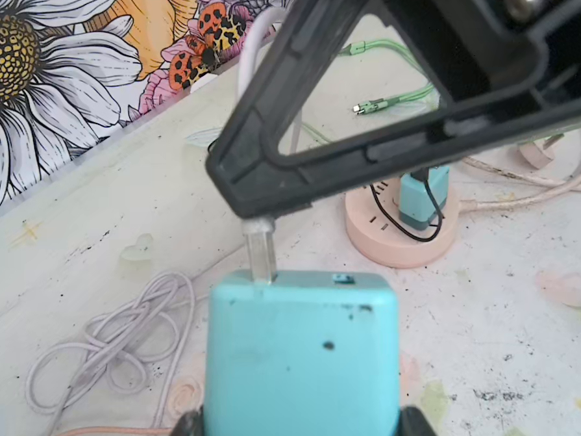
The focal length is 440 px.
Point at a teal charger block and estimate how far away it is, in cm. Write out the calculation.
Position in the image: (301, 372)
Edges: (205, 395), (399, 400)
Size in the image = sqrt((399 - 205)^2 + (400 - 395)^2) = 194 px
Actual size ≈ 3.9 cm
Distance from the camera = focal length * actual size / size in the image = 440 * 3.9 / 194 = 8.8 cm
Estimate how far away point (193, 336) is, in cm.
36.1
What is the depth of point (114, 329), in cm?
37.5
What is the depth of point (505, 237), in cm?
39.0
